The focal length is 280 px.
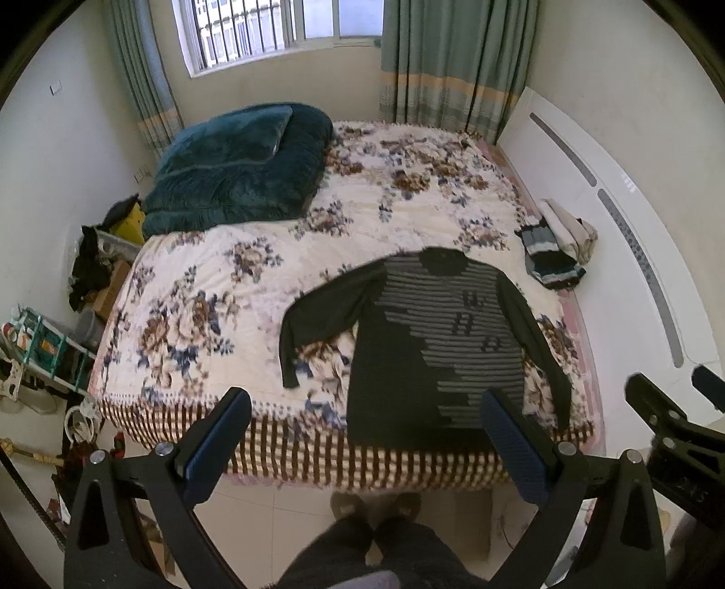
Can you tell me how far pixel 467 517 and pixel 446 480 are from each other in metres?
0.555

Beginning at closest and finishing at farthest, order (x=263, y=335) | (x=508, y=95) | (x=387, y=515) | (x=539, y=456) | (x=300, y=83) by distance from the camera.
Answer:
1. (x=539, y=456)
2. (x=263, y=335)
3. (x=387, y=515)
4. (x=508, y=95)
5. (x=300, y=83)

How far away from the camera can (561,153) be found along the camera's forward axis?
845mm

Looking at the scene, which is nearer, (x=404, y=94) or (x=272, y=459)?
(x=272, y=459)

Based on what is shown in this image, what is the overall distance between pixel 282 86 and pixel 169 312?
1518 mm

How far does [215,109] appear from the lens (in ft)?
4.581

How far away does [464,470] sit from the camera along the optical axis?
551 mm

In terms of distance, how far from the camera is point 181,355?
0.685 meters

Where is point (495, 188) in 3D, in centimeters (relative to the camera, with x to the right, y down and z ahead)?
(58.2, -51.9, 105.0)

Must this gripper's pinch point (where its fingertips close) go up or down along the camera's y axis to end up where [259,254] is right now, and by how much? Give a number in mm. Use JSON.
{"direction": "up", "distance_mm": 206}

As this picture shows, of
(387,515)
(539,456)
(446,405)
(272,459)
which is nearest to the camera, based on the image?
(539,456)

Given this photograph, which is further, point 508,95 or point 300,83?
point 300,83

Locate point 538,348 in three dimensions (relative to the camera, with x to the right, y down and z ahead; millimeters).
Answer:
(513, 122, 693)

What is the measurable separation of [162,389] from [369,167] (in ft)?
3.706

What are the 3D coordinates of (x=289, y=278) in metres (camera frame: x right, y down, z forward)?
(-0.225, -0.086, 0.825)

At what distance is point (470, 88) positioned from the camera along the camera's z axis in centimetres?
115.9

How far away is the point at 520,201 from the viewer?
40.22 inches

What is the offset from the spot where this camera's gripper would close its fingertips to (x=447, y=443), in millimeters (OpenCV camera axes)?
(199, 289, 450)

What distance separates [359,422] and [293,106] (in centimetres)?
134.0

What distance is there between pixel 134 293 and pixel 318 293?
29.48 inches

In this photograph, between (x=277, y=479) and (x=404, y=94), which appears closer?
(x=277, y=479)

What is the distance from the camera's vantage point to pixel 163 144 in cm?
145.1

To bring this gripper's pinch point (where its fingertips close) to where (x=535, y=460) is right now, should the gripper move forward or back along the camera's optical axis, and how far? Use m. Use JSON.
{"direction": "back", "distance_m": 0.066}

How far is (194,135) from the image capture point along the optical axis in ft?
3.093

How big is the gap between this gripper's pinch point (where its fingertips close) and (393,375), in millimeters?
565

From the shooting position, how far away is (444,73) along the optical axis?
44.01 inches

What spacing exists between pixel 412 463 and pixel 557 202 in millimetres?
1122
